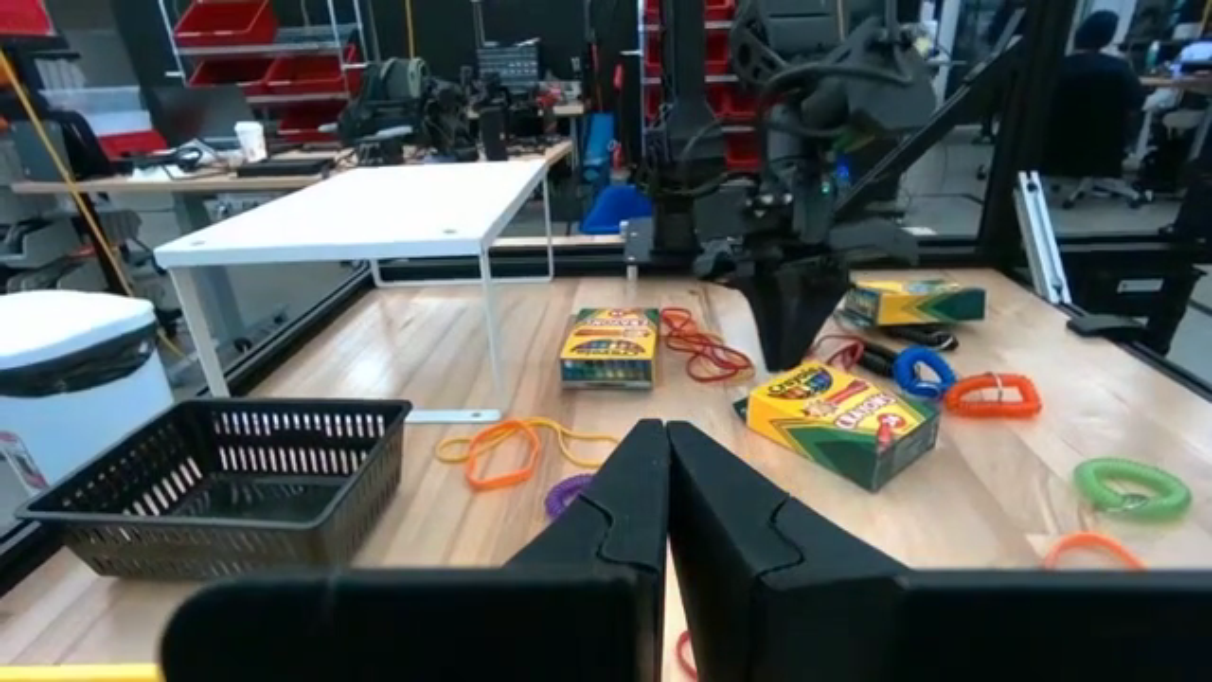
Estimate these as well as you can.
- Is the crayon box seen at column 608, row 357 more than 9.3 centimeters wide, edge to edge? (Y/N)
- N.
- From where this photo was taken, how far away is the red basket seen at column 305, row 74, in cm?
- 345.2 centimeters.
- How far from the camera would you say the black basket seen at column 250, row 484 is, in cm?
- 38.8 centimeters.
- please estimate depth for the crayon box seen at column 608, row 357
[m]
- 0.473 meters.
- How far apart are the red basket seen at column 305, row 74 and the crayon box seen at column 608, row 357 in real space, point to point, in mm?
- 3778 millimeters.
